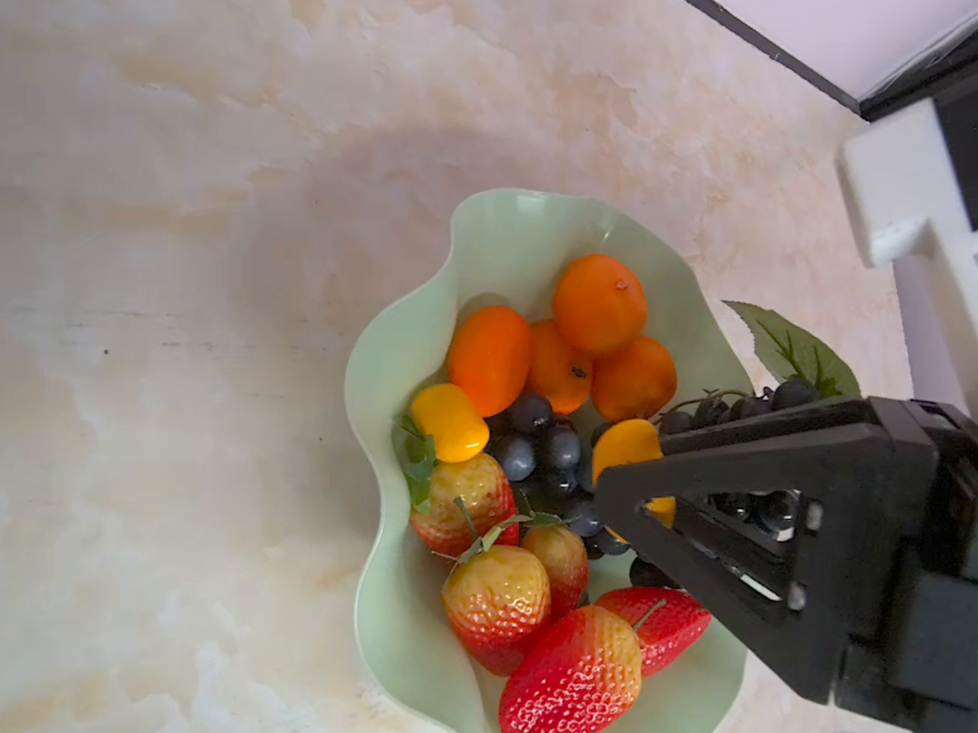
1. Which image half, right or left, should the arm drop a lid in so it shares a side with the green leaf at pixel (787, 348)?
right
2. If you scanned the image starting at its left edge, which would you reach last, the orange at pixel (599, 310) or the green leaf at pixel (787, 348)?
the green leaf
